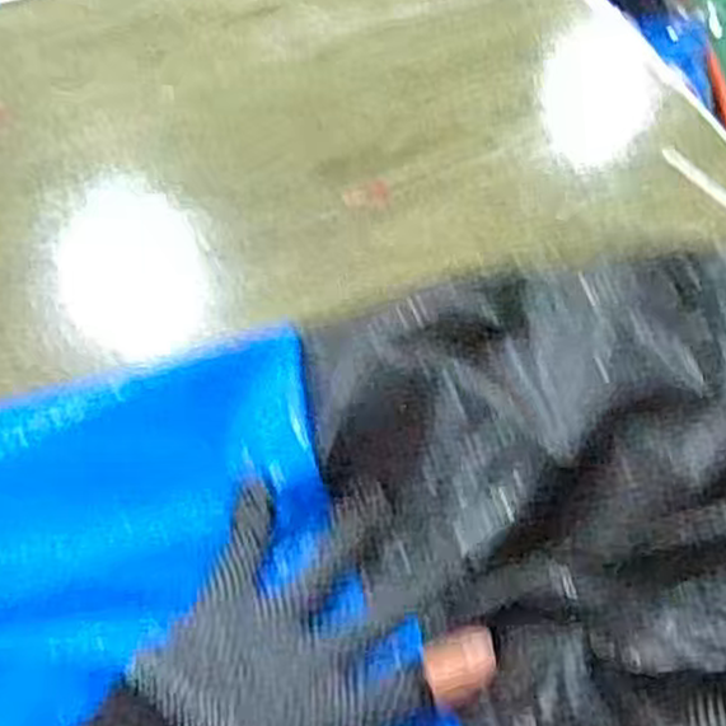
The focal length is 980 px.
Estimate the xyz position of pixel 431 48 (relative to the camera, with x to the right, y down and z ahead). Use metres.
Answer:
(0.044, -0.205, 0.624)

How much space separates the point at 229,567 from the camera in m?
0.438

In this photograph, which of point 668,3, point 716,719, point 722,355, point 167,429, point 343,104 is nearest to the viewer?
point 716,719

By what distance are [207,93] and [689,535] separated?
1.267 ft

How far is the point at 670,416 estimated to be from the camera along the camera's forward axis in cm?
42.5

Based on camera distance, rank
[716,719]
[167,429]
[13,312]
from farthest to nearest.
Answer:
[13,312] → [167,429] → [716,719]

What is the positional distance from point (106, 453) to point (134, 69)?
271 millimetres

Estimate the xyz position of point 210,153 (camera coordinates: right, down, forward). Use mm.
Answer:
(-89, -123, 576)

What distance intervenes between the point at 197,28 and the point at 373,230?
0.205 m

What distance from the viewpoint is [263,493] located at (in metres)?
0.456

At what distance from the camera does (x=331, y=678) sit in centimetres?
38.7

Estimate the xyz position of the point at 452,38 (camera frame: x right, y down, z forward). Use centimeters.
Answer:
(5.8, -21.4, 62.9)

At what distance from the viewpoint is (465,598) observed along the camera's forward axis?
0.420 meters

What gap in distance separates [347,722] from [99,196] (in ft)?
1.063

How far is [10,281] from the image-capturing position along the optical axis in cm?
53.8

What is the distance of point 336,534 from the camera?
17.45 inches

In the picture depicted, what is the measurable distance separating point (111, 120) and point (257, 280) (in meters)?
0.154

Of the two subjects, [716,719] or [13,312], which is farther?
[13,312]

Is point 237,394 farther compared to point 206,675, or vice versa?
point 237,394

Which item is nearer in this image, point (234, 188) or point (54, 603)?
point (54, 603)

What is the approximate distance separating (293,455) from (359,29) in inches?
12.40

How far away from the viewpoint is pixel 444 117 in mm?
591

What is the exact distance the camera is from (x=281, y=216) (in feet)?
1.799
